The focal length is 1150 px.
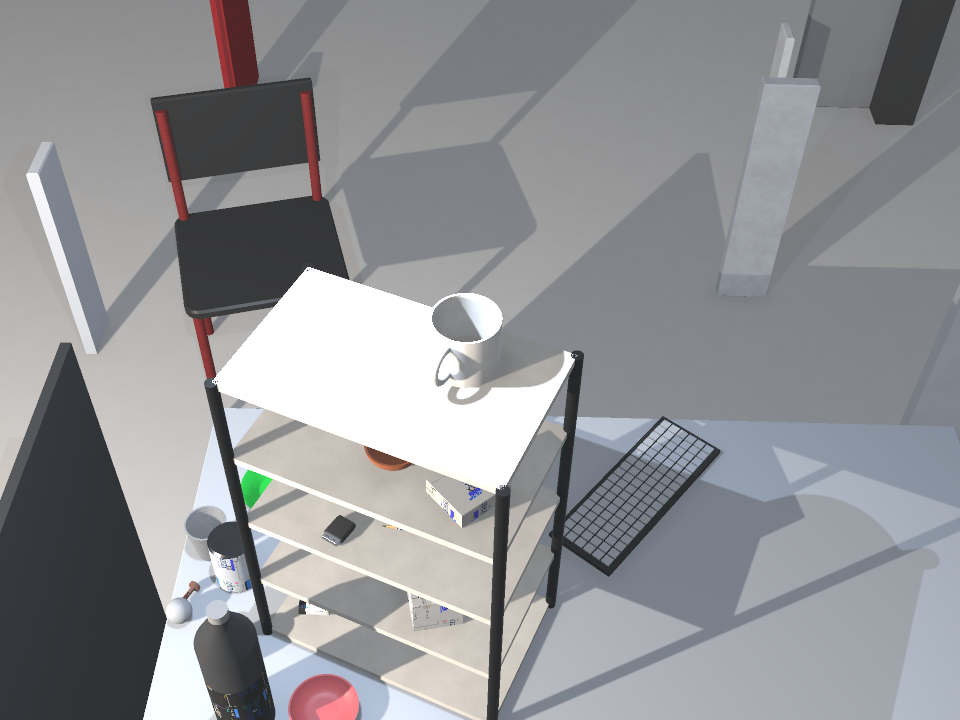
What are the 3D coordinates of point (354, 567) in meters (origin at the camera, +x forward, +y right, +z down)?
(1.627, -0.177, 0.293)

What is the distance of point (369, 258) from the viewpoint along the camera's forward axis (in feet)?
12.63

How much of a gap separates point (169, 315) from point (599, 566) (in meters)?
2.11

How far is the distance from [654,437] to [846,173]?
2.42 meters

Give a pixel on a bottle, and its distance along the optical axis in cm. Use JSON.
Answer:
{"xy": [233, 665], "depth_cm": 159.9}

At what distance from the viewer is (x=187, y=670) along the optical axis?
1.85 m

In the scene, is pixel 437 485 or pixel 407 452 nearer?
pixel 407 452

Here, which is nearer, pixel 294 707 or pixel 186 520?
pixel 294 707

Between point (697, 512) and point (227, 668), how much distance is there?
0.90m

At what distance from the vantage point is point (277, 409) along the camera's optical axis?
1436mm

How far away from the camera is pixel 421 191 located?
4101 millimetres

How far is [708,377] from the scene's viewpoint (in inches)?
137.70

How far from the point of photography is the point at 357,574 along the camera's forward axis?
1787mm

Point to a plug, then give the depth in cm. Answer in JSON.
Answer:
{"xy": [338, 530], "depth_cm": 165.1}

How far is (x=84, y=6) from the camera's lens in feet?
16.22

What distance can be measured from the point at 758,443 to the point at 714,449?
0.10m

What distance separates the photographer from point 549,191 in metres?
4.11

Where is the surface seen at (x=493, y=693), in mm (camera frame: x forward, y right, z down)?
(1689, 20, 489)

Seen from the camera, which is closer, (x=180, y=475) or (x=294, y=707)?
(x=294, y=707)
